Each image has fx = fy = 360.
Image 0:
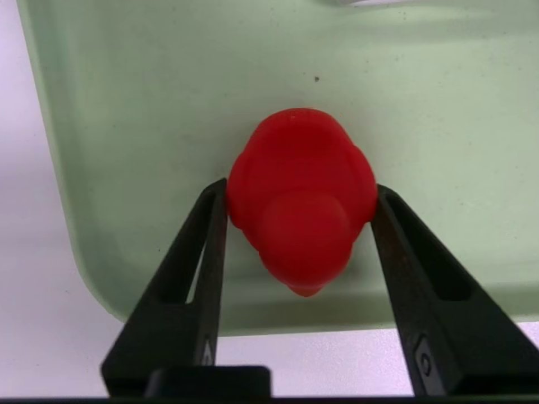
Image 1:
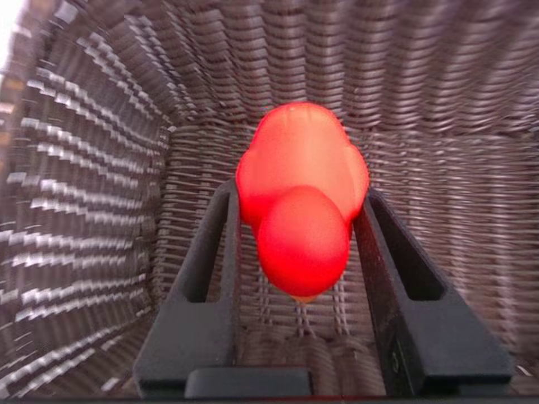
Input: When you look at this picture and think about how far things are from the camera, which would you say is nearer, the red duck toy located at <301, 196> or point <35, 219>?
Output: The red duck toy located at <301, 196> is closer.
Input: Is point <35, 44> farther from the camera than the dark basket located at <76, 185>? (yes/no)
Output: no
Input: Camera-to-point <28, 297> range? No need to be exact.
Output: Somewhere near 143 millimeters.
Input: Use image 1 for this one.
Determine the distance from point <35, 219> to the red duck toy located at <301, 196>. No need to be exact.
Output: 117 millimeters or so.
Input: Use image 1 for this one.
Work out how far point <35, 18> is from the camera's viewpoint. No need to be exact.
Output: Roughly 143 millimeters.
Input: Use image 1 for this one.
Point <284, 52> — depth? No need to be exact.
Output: The camera is 175 millimeters from point <284, 52>.
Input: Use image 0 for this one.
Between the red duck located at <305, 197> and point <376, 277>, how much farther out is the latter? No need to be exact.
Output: It's 23 millimeters deeper.
